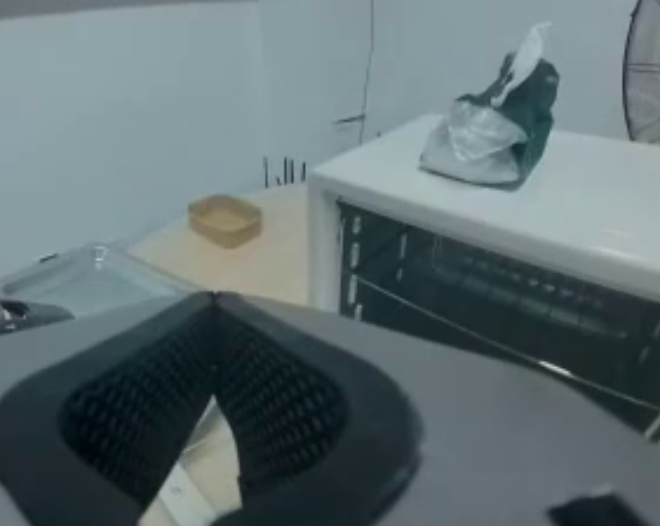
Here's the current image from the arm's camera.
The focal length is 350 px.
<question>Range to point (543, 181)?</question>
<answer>Close to 11.2 inches.</answer>
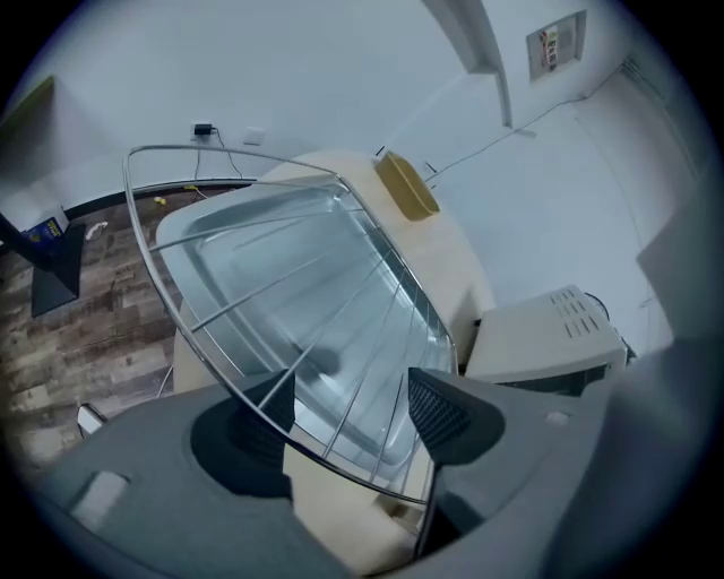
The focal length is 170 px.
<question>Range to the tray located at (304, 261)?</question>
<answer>Close to 6.4 inches.</answer>
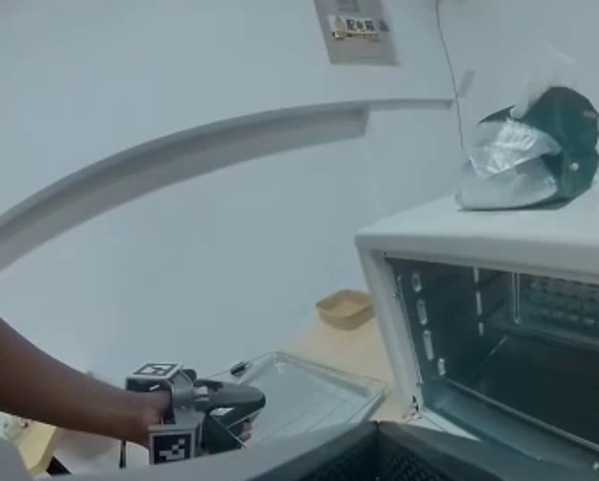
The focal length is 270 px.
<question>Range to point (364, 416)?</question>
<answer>Close to 12.9 inches.</answer>
